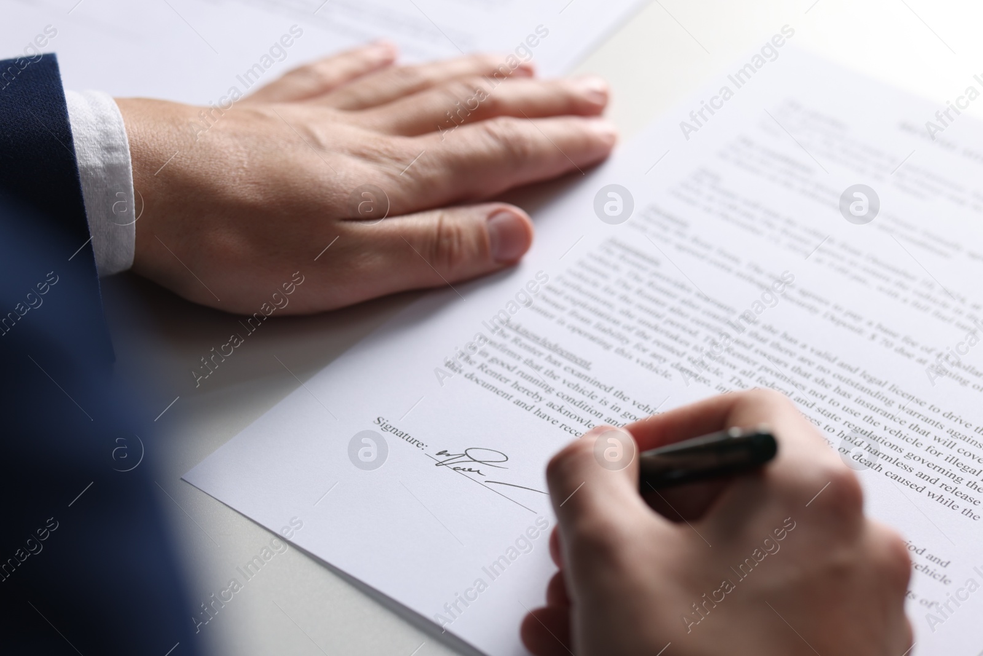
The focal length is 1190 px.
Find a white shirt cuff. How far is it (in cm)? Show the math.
Pixel: (104, 177)
Opposite edges: (91, 90), (118, 272)
Apparent size = sqrt((118 - 91)^2 + (272 - 90)^2) = 184 px
Actual size ≈ 7.5 cm
Depth = focal length * actual size / apparent size = 1190 * 7.5 / 184 = 48.5 cm
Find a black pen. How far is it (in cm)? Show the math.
Pixel: (707, 457)
Opposite edges: (640, 473), (776, 442)
Apparent size = sqrt((776 - 640)^2 + (473 - 442)^2) = 139 px
Actual size ≈ 4.5 cm
Depth = focal length * actual size / apparent size = 1190 * 4.5 / 139 = 38.5 cm
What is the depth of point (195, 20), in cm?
69.5
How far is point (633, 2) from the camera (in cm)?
68.8
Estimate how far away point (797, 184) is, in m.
0.57
